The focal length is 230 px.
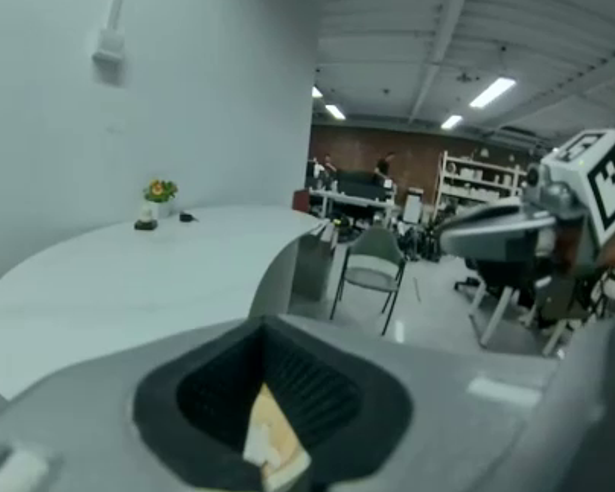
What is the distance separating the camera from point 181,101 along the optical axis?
0.686 m

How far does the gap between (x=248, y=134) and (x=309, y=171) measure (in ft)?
9.870

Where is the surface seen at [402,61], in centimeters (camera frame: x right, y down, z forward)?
(136.8, -226.8, 239.2)

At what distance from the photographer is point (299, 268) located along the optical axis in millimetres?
2166

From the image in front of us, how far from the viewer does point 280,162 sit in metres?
1.651

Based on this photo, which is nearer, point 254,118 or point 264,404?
point 264,404

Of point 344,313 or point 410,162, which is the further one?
point 410,162

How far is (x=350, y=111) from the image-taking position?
440.4 centimetres

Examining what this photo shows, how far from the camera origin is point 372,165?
16.273 feet

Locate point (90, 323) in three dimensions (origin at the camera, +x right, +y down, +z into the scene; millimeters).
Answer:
(-322, 140, 256)

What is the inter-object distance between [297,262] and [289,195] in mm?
619

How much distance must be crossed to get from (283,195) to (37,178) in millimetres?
1638

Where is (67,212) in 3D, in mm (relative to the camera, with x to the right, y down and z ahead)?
(-679, -67, 432)

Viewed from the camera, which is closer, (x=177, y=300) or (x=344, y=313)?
(x=177, y=300)

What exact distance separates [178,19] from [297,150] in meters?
1.434

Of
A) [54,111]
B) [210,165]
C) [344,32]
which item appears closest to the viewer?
[54,111]

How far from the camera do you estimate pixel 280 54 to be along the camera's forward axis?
1224mm

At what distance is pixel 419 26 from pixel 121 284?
9.893 ft

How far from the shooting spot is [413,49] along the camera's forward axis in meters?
2.125

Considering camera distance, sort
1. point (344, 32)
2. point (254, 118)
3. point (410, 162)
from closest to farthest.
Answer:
point (254, 118)
point (344, 32)
point (410, 162)

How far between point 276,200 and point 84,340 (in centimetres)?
160.0

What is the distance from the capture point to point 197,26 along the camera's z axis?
596 mm

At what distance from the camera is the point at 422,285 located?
9.477 feet
